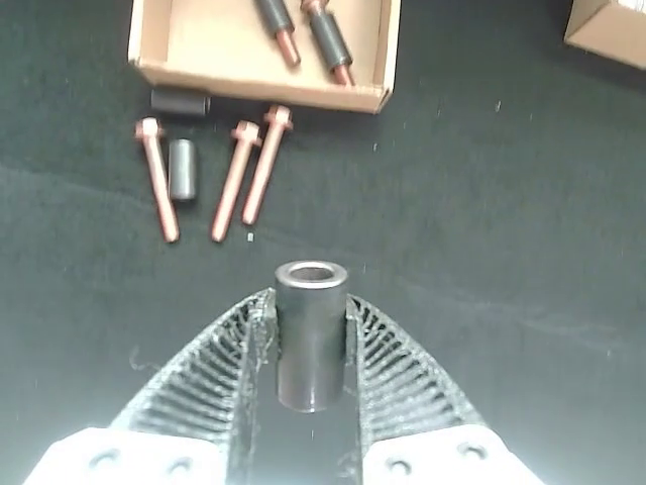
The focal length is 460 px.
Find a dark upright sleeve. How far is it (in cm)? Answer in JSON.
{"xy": [310, 340], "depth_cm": 12.1}
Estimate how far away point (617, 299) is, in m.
0.31
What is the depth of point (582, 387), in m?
0.31
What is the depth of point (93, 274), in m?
0.31
